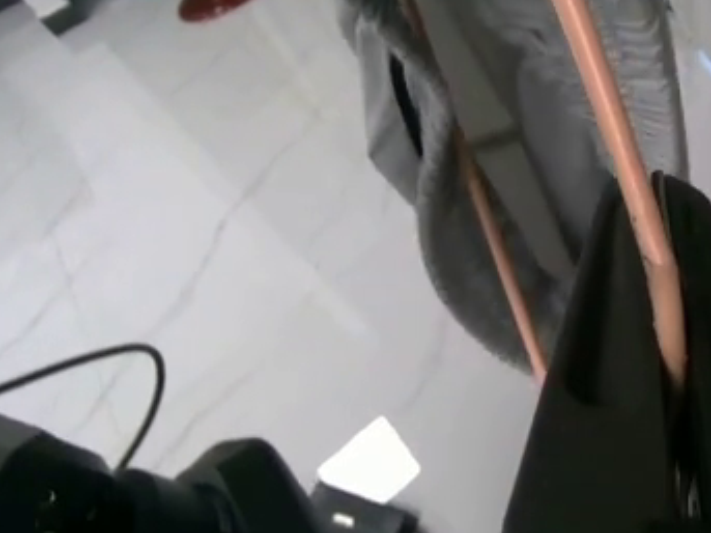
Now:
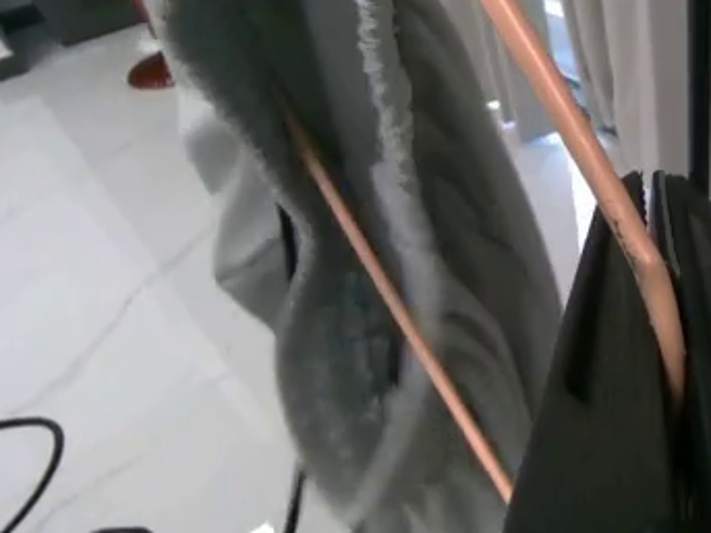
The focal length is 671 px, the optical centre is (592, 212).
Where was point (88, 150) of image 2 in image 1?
[156, 89]
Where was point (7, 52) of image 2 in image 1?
[64, 2]
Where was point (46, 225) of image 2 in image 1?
[134, 165]
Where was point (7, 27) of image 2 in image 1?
out of view
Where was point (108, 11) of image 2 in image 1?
out of view
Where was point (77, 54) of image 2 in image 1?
out of view
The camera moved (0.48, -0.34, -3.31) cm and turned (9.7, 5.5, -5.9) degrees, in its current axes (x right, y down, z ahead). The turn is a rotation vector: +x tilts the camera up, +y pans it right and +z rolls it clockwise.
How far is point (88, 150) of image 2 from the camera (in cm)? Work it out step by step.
In image 1: (156, 89)
Lens distortion: too large to triangulate
Depth by eye ≈ 234.1 cm
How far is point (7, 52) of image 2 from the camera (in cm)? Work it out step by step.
In image 1: (64, 2)
Lens distortion: too large to triangulate
Depth by eye ≈ 298.8 cm
